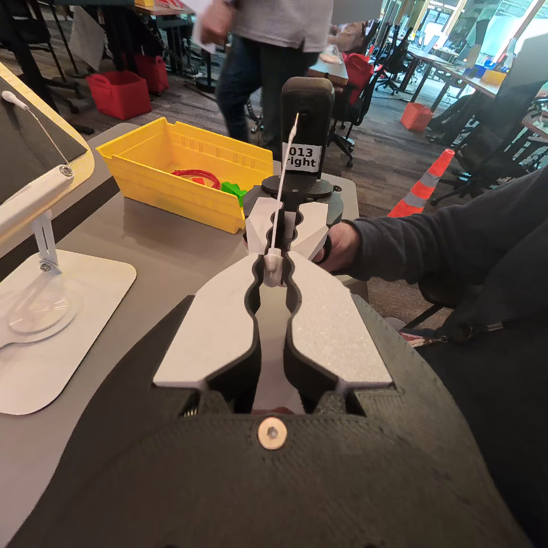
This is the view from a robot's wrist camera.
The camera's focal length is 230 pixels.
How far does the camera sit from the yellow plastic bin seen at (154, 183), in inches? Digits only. 17.4
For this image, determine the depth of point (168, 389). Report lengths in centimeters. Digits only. 6.2
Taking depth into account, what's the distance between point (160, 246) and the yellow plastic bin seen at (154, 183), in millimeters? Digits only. 122
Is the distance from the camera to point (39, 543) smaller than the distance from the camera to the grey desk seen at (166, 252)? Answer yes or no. yes
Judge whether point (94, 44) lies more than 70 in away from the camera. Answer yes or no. yes
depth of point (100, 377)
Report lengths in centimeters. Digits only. 29.0
